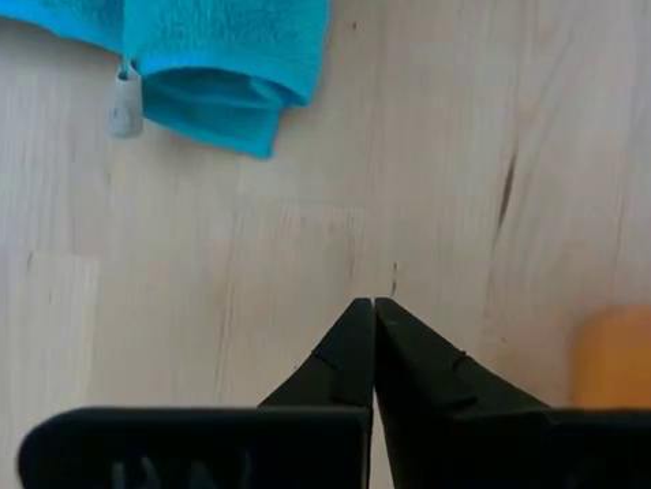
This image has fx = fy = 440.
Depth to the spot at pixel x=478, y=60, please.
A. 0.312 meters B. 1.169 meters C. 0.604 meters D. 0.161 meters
D
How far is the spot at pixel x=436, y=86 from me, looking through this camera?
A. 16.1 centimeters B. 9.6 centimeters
A
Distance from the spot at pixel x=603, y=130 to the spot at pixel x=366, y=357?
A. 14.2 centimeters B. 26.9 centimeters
A
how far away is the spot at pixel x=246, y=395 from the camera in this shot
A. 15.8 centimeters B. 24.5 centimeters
A
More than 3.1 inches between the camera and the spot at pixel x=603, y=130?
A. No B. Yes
B
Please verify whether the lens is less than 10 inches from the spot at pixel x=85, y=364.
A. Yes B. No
A
